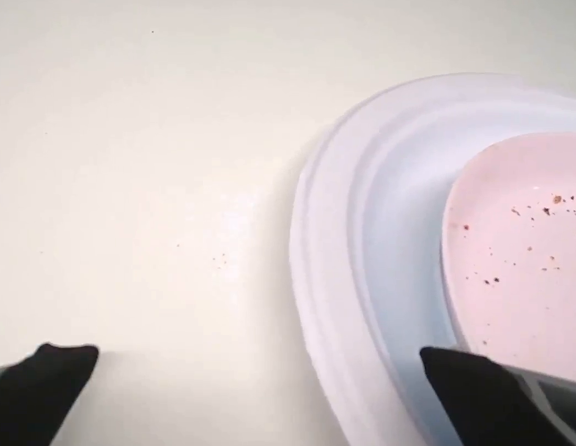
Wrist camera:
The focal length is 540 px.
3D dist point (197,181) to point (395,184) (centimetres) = 6.7
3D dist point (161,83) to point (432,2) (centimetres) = 22.7
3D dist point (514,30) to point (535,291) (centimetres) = 25.6
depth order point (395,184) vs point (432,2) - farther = point (432,2)
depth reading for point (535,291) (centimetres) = 16.6
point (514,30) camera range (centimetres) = 35.7
